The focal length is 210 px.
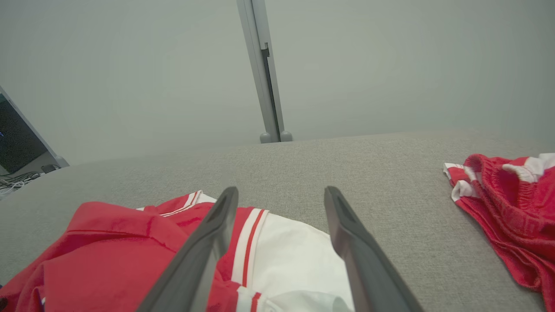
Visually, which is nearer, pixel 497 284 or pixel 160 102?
pixel 497 284

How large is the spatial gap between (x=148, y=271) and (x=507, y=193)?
310 millimetres

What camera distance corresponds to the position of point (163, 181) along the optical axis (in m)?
0.350

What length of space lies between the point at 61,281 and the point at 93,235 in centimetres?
4.7

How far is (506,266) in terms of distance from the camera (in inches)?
6.43

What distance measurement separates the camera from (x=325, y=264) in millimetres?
179

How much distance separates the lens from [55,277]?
14.4 cm

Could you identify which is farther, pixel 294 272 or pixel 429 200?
pixel 429 200

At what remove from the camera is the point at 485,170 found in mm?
198

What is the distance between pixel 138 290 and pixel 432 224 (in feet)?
0.833

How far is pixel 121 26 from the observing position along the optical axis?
0.610 metres

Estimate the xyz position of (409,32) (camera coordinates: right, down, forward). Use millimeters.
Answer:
(340, -354, 524)

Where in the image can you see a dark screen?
(17, 142)

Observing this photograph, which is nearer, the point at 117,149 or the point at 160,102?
the point at 160,102

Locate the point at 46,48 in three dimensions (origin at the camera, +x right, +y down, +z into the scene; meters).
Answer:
(-0.755, -0.415, 0.672)

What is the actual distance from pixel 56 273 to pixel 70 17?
2.754 ft

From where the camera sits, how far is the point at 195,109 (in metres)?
0.743

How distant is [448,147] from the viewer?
1.038 feet
